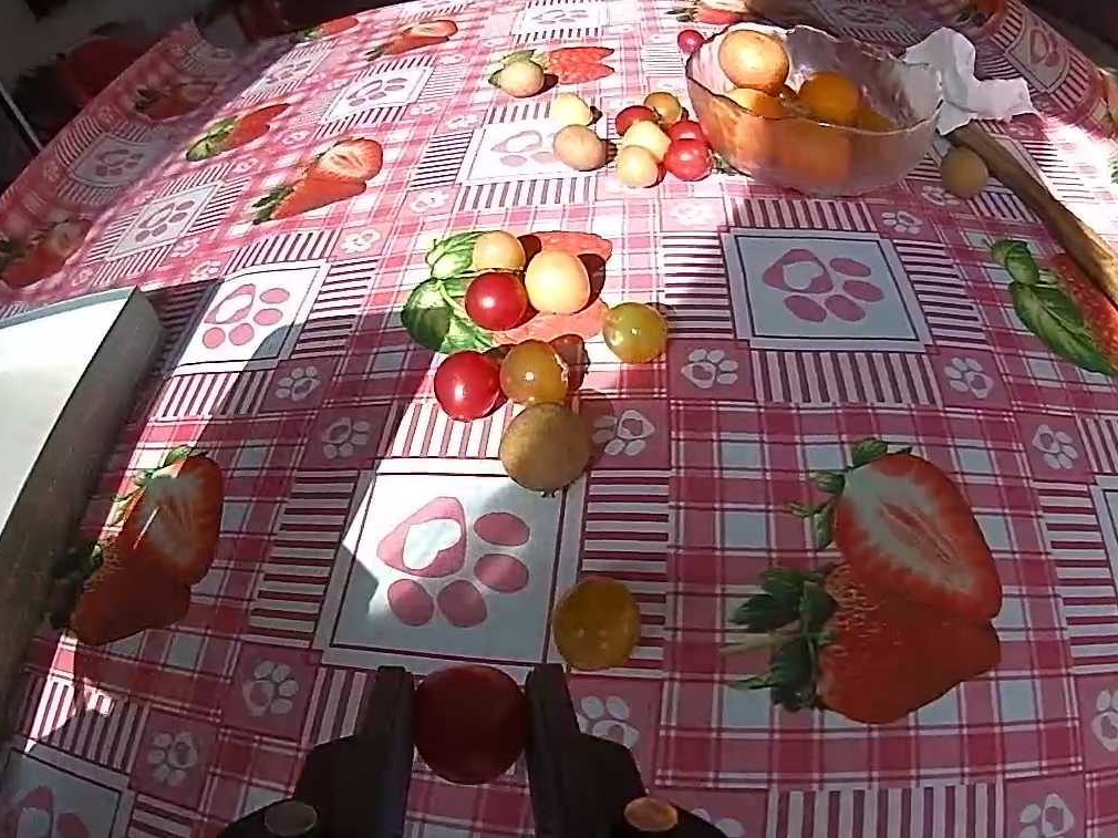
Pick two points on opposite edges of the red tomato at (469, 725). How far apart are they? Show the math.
Physical span ≈ 2.1 cm
Edges: (469, 665), (469, 784)
Apparent span = 784 − 665 = 119 px
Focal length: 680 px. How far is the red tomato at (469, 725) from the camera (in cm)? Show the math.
Distance from the camera = focal length × physical span ÷ apparent span = 680 × 2.1 ÷ 119 = 12.0 cm
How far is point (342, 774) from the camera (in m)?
0.09
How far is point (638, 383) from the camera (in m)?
0.22
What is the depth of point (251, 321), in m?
0.29
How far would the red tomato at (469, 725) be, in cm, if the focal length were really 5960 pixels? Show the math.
Distance from the camera = focal length × physical span ÷ apparent span = 5960 × 2.1 ÷ 119 = 105.2 cm
